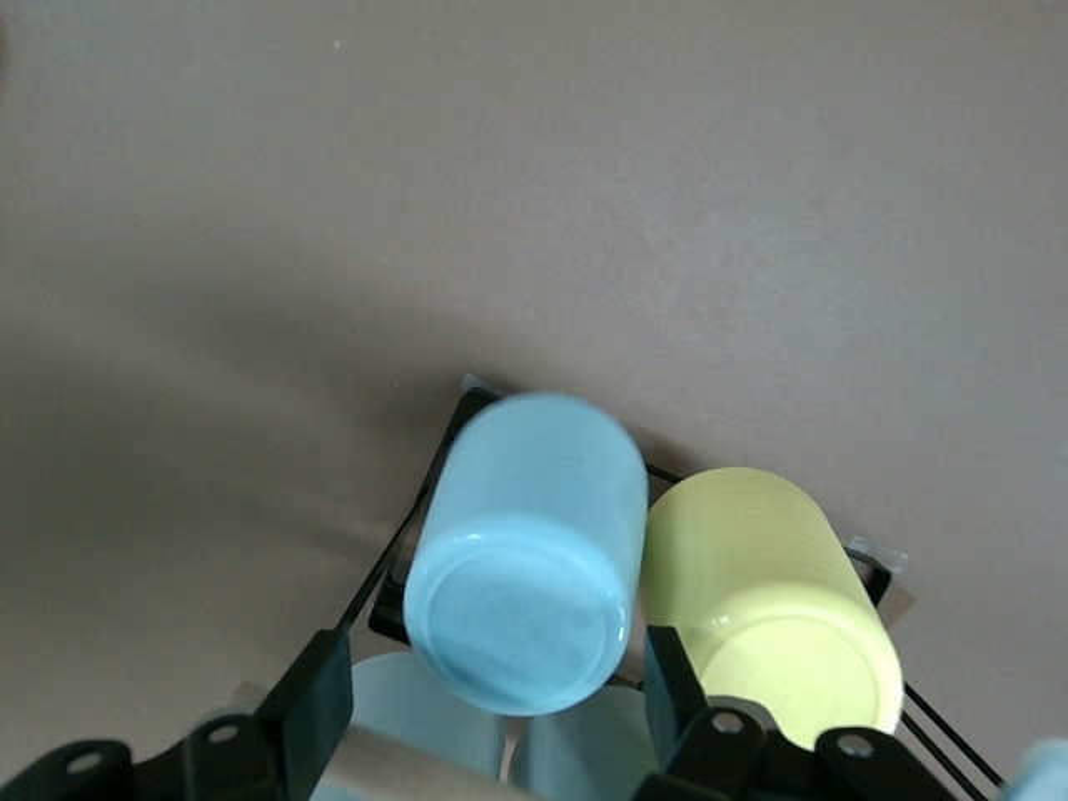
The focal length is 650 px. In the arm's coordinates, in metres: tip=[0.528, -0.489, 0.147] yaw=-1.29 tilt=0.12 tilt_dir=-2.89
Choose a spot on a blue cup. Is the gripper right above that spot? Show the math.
Blue cup: pixel (529, 551)
Going straight down, the gripper lands at: (499, 645)
Offset right in the image ~ 0.008 m
Offset up in the image ~ 0.026 m
Image right, in the arm's axes = (cos(yaw), sin(yaw)) = (cos(-1.29), sin(-1.29)) = (0.277, -0.961)
Image up, in the arm's axes = (-sin(yaw), cos(yaw)) = (0.961, 0.277)
Move = offset right * image right + offset up * image up = 0.008 * (0.277, -0.961) + 0.026 * (0.961, 0.277) = (0.027, 0.000) m
Target = tip + move = (0.528, -0.489) + (0.027, 0.000) = (0.555, -0.489) m
Length of the move = sqrt(0.027**2 + 0.000**2) = 0.027 m
Lined up (within 0.02 m)? 0.027 >= 0.02, so no
